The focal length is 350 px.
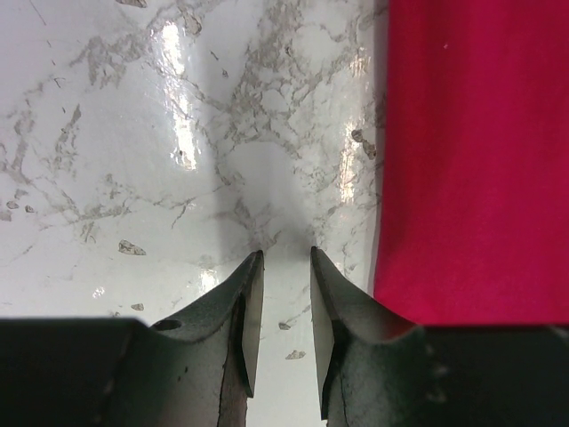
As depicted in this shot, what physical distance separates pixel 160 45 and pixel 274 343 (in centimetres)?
14.6

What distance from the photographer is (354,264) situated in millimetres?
159

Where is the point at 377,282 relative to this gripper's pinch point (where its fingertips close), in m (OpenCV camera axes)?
(0.043, 0.013, 0.014)

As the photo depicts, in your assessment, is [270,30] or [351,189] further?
[351,189]

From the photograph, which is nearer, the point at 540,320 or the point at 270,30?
the point at 270,30

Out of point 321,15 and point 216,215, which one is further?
point 216,215

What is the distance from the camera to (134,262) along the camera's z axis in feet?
0.480

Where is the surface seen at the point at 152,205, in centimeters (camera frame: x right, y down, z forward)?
(-5.2, -0.4, 13.3)

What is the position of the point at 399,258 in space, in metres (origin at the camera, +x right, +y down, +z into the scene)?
(0.049, 0.019, 0.156)

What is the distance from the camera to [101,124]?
115mm

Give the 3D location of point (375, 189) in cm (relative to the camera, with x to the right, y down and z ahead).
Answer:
(3.4, -1.0, 13.9)

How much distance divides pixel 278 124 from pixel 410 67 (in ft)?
0.154

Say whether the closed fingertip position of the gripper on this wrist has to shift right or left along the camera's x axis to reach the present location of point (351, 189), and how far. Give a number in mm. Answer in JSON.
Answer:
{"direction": "right", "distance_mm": 26}

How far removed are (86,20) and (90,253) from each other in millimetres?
87

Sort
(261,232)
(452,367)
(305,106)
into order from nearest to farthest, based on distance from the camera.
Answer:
(452,367) < (305,106) < (261,232)

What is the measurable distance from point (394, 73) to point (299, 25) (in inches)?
1.36

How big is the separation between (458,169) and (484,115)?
0.069 feet

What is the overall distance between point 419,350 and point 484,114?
114 mm

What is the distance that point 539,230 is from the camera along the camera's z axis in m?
0.155

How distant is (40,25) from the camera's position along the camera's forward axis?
3.90 inches

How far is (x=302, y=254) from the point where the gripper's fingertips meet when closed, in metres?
0.009

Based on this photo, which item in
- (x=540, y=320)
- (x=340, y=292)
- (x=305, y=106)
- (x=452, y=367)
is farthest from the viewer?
(x=540, y=320)

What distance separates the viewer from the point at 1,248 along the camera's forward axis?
13.6cm

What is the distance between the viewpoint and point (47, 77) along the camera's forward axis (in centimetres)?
10.6

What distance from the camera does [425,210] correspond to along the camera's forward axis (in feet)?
0.465

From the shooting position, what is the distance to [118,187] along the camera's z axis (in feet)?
0.419

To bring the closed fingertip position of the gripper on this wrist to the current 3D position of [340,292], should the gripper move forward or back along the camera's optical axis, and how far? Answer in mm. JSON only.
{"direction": "back", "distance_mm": 53}
